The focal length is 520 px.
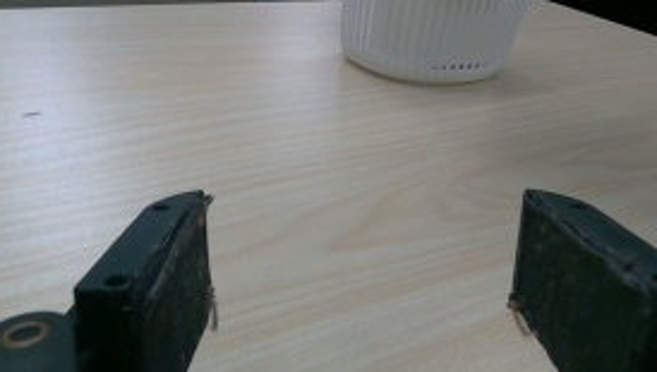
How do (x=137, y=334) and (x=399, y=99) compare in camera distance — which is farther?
(x=399, y=99)

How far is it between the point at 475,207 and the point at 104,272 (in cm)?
19.9

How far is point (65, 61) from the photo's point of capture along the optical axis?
0.327m

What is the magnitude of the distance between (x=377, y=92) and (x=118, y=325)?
0.976ft

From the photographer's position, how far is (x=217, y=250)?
19.4 cm

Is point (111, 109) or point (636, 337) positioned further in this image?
point (111, 109)

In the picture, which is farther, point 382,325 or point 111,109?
point 111,109

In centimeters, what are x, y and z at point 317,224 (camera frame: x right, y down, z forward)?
(-0.5, 1.6, 21.4)

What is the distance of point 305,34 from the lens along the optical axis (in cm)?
43.1

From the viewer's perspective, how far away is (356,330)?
0.170m

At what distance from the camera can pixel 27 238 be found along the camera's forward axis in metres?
0.186

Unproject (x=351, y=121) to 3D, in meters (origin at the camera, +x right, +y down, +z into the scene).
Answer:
(0.013, -0.037, 0.302)

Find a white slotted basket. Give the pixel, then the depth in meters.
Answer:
(442,1), 0.327 meters

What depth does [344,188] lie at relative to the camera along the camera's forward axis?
9.46 inches

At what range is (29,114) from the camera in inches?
10.40

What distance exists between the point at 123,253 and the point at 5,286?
0.405 feet

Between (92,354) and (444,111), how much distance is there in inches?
11.54

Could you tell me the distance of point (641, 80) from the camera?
0.439 metres
